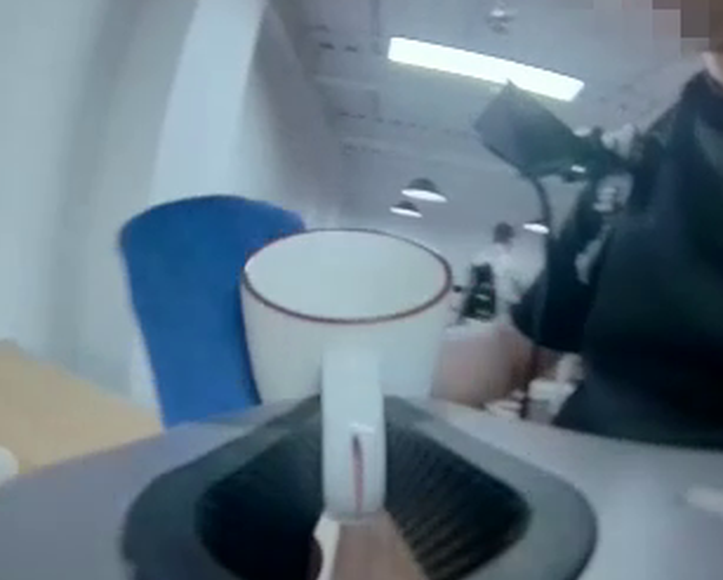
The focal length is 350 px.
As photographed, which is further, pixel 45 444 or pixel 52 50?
pixel 52 50

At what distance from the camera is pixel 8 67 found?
0.490 meters

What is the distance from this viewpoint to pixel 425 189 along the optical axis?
3646 millimetres

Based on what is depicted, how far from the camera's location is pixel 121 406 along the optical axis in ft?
2.232

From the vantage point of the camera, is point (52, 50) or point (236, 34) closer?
point (52, 50)

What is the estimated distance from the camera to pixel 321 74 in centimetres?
270.6

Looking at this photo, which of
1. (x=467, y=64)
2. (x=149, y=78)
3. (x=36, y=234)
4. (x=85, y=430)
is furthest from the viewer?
(x=467, y=64)

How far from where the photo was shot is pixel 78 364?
1016 mm

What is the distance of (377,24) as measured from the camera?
2153 millimetres

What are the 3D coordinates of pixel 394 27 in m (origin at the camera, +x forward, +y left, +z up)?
(2.154, -0.284, 1.905)

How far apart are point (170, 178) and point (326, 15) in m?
2.035

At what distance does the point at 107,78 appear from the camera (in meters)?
0.816

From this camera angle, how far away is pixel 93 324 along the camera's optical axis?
994 millimetres

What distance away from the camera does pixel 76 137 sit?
786 mm

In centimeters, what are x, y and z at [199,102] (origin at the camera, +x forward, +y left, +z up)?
(102.7, 55.9, 63.6)

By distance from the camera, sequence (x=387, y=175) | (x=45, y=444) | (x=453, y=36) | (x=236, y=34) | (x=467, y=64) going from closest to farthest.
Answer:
(x=45, y=444), (x=236, y=34), (x=467, y=64), (x=453, y=36), (x=387, y=175)

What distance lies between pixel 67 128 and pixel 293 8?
1950 millimetres

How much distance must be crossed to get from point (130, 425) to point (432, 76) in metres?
3.160

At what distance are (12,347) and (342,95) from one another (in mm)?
3505

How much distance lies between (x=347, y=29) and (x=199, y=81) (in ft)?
6.192

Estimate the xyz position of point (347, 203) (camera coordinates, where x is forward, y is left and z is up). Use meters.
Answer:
(3.863, 0.151, 0.958)

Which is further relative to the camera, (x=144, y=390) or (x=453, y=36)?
(x=453, y=36)

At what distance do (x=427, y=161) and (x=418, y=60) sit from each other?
209.4 centimetres
